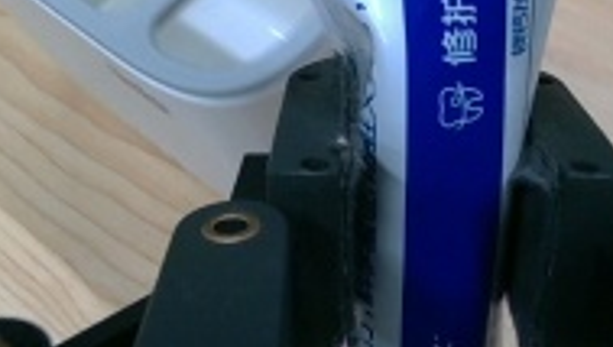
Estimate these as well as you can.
Q1. Would the spot at pixel (x=199, y=66) be more than 7 centimetres from the camera in this shot?
A1. Yes.

Q2. How far is the spot at pixel (x=300, y=179) from where the picture was taken in cm? Answer in a sentence.
A2. Seen from the camera, the spot at pixel (x=300, y=179) lies at a depth of 7.7 centimetres.

Q3. Distance from camera: which is greater, the spot at pixel (x=108, y=102) or the spot at pixel (x=332, y=322)? Answer in a sentence.
A3. Of the spot at pixel (x=108, y=102) and the spot at pixel (x=332, y=322), the more distant from the viewpoint is the spot at pixel (x=108, y=102).

Q4. What's the depth to the spot at pixel (x=30, y=283) in cm? Answer in a sentence.
A4. Looking through the camera, the spot at pixel (x=30, y=283) is about 26.4 centimetres away.

Q5. What is the Euclidean distance between the spot at pixel (x=251, y=202) and the spot at pixel (x=377, y=24) in cm? Answer in a sentence.
A5. In the real scene, the spot at pixel (x=251, y=202) and the spot at pixel (x=377, y=24) are separated by 2.4 centimetres, point to point.

Q6. depth of the spot at pixel (x=377, y=24)
Report lengths in cm. Answer in a sentence.
A6. Seen from the camera, the spot at pixel (x=377, y=24) lies at a depth of 7.5 centimetres.

